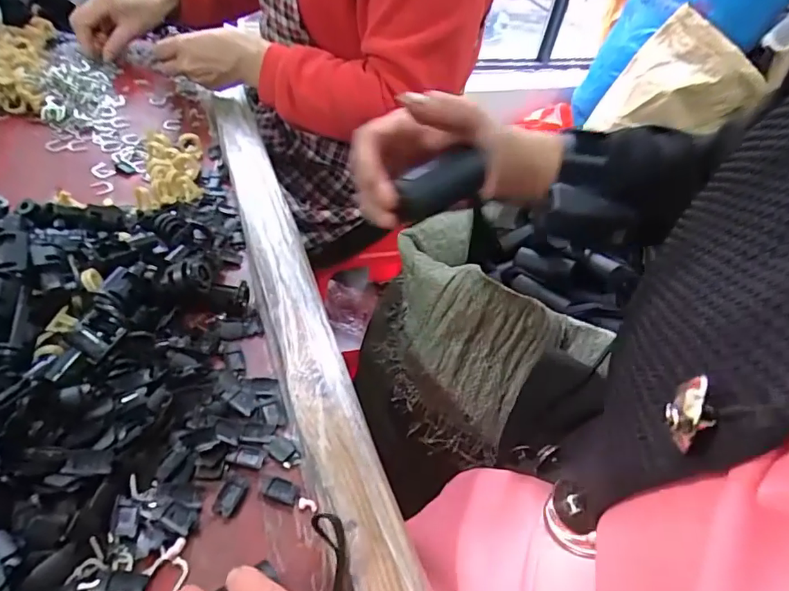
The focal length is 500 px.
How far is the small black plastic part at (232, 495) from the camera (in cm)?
29.5
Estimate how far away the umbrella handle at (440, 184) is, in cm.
31.1
